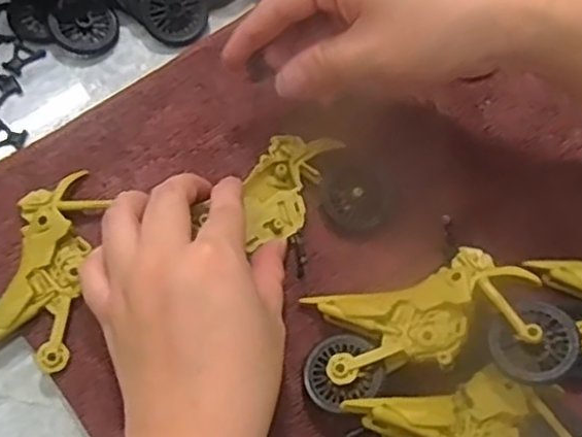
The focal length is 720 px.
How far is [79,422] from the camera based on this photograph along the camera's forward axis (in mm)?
331

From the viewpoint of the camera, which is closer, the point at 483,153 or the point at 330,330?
the point at 330,330

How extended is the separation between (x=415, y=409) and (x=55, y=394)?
0.17m

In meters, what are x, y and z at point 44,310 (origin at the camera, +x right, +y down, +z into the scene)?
(-0.117, 0.044, 0.339)

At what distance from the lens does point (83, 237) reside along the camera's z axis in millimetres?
352

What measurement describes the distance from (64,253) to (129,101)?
9.3 cm

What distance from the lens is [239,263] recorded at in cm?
29.5

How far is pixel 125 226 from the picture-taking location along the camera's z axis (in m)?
0.32

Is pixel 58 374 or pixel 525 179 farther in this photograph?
pixel 525 179

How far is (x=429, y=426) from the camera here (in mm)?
304

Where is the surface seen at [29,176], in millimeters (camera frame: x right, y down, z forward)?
(-134, -21, 364)

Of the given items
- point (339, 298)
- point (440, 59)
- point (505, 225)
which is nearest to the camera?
point (440, 59)

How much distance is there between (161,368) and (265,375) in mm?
42

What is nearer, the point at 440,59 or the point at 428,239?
the point at 440,59

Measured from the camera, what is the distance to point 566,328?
1.028 feet

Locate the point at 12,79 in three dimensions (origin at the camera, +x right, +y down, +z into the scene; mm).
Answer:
(-154, -77, 392)

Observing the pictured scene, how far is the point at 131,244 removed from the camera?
0.31 meters

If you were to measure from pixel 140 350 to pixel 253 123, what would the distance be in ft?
0.49

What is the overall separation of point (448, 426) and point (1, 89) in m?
0.29

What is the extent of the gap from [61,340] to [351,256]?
0.482ft

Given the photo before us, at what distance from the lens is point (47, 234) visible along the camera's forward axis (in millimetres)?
345

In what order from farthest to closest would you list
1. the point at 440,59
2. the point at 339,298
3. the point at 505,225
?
the point at 505,225 > the point at 339,298 > the point at 440,59

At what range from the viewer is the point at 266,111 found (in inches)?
15.19
